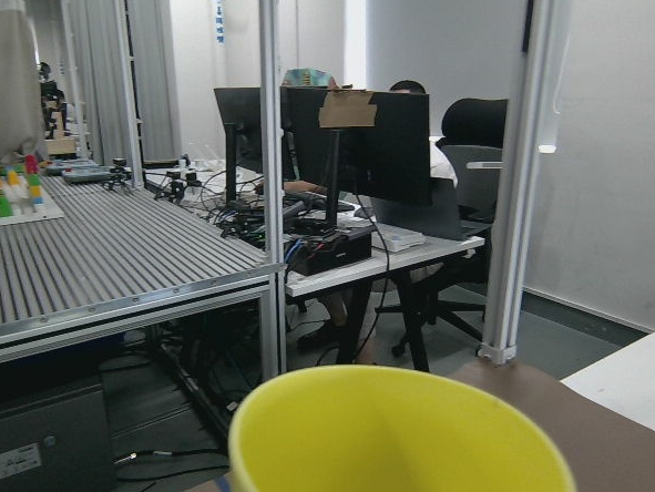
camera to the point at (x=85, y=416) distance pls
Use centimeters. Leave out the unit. 122
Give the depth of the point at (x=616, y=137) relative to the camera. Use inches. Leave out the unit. 94
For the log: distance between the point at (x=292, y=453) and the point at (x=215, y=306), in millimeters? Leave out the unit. 1008
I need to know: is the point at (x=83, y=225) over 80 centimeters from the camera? Yes
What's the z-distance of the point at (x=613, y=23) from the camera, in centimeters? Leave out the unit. 235
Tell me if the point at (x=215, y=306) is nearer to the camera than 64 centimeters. No
